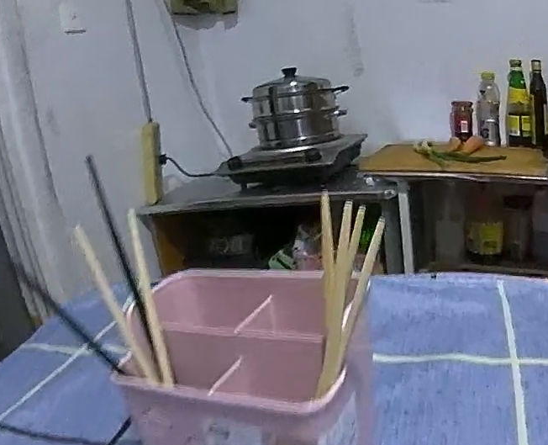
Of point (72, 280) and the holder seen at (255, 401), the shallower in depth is the holder seen at (255, 401).
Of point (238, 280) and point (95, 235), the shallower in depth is point (238, 280).
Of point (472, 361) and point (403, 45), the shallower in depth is point (472, 361).
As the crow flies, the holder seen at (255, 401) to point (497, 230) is 1.33m.
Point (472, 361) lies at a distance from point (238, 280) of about 0.23m.
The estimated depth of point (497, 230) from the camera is 1.40m.
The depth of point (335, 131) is 1.44m.
